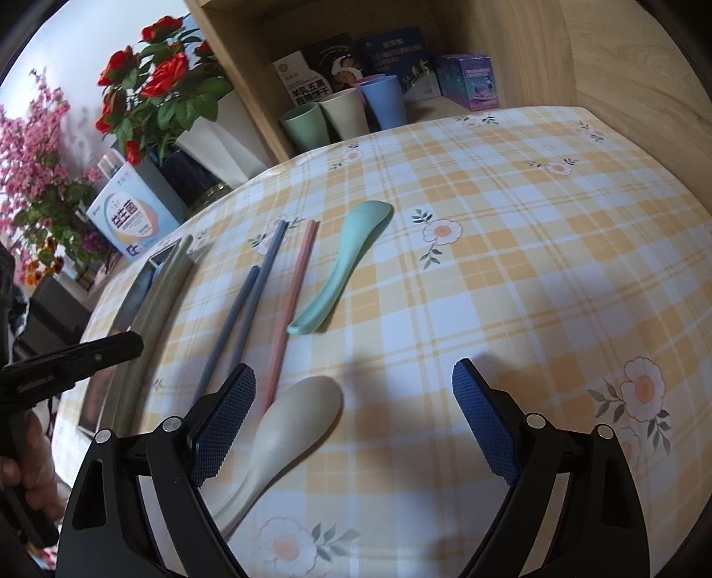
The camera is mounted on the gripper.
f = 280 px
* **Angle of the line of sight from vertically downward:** 45°
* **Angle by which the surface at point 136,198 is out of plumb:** 2°
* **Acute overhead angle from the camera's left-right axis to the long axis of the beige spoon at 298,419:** 56°
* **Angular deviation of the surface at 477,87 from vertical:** 1°
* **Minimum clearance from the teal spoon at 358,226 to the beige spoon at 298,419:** 1 inch
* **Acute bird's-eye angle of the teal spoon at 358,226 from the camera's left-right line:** 60°
